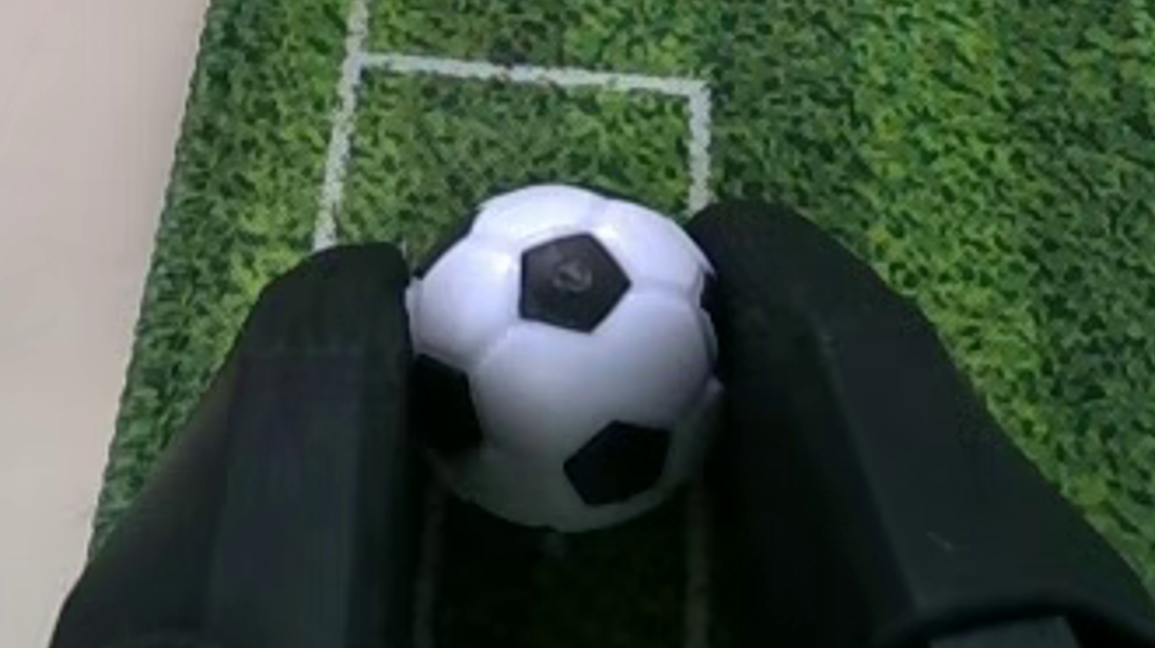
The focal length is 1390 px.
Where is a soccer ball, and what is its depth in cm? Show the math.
Location: (568, 352)
Opposite edges: (553, 183), (574, 529)
Span in pixels = √((574 − 553)² + (529 − 183)²) = 347 px
Physical span ≈ 2.1 cm
Distance from the camera = focal length × physical span / span in pixels = 1390 × 2.1 / 347 = 8.4 cm
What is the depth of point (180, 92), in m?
0.11
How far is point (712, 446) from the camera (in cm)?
8.6
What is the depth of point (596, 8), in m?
0.12
